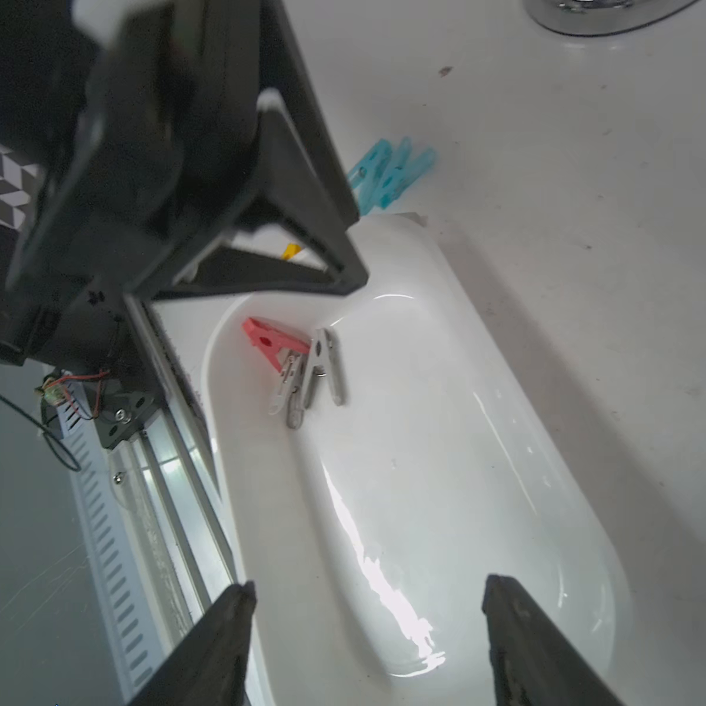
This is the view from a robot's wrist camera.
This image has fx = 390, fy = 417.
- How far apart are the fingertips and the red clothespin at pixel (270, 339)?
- The gap is 8.0 inches.
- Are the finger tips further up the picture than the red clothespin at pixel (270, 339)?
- No.
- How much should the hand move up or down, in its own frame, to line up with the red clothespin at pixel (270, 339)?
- It's 0.9 inches down.
